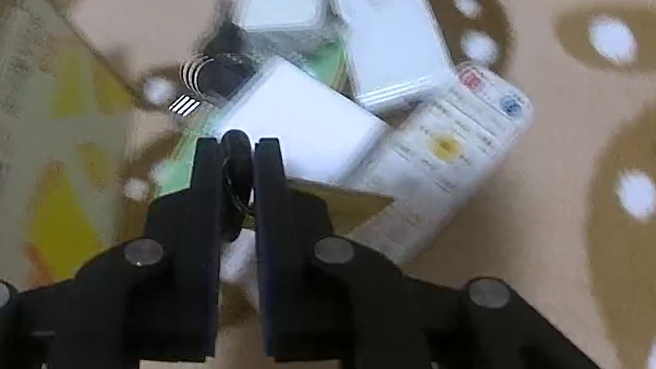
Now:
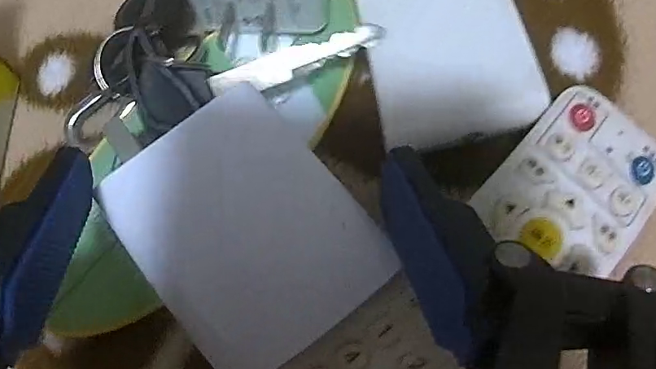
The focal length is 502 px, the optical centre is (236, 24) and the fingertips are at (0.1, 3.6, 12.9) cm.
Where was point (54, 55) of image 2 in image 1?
[155, 78]
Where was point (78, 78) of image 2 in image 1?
[174, 90]
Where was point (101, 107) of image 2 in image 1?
[192, 104]
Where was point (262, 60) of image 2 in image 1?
[288, 68]
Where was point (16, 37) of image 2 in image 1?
[128, 68]
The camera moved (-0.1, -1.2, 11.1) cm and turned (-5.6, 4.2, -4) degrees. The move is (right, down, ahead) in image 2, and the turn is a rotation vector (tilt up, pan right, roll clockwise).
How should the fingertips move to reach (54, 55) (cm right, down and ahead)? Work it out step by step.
Same point in image 1: (155, 78)
Lens distortion: too large to triangulate
Depth ≈ 18.8 cm
Right of the camera ≈ -7.2 cm
Down from the camera ≈ 1.2 cm
From the fingertips = (right, down, depth) - fingertips = (-7.2, 1.2, 18.8) - (0.1, 3.6, 12.9) = (-7.3, -2.4, 5.9) cm
Would the fingertips close on that exact spot? no
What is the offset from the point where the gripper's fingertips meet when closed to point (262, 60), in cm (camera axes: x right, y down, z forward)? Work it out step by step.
Same point in image 1: (288, 68)
Lens distortion: small
Without the rotation = (288, 68) rotated by (5.6, -4.2, 4) degrees = (249, 21)
Parallax in y = 21 - 60 = -39 px
Pixels from centre = 21 - 24 = -3 px
Depth = (focal length * move down - pixels from centre * move ahead) / parallax = (502 * (-1.2) - (-3) * 11.1) / (-39) = (-602.4 - (-33.3)) / (-39) = -569.1 / (-39) = 14.6 cm
Right of the camera = (x - centre x) * depth / focal length = (262 - 236) * 14.6 / 502 = 0.8 cm
Down from the camera = (y - centre y) * depth / focal length = (60 - 24) * 14.6 / 502 = 1.0 cm
From the fingertips = (right, down, depth) - fingertips = (0.8, 1.0, 14.6) - (0.1, 3.6, 12.9) = (0.7, -2.6, 1.7) cm
Would the fingertips close on that exact spot? no
